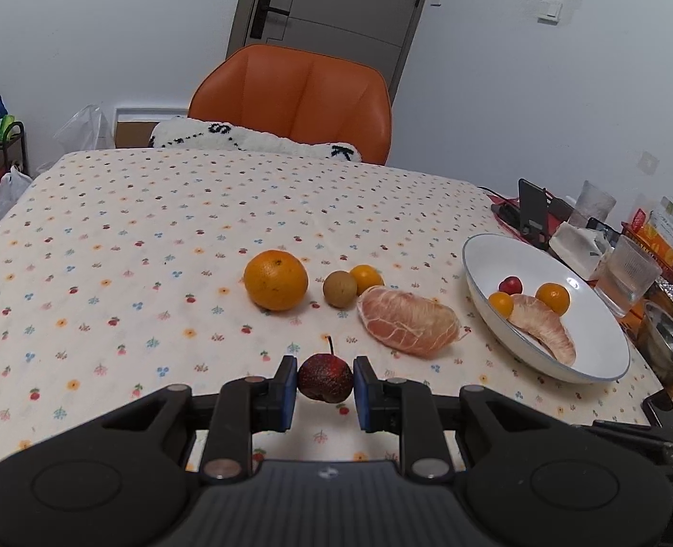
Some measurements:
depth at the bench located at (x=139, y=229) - 278 millimetres.
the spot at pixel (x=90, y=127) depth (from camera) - 1105 millimetres.
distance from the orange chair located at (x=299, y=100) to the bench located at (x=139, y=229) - 645 millimetres.
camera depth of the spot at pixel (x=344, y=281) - 256 millimetres.
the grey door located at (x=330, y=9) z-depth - 1339 millimetres.
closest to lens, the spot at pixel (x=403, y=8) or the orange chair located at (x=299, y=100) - The orange chair located at (x=299, y=100).
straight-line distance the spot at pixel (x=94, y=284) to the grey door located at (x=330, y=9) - 1692 millimetres.
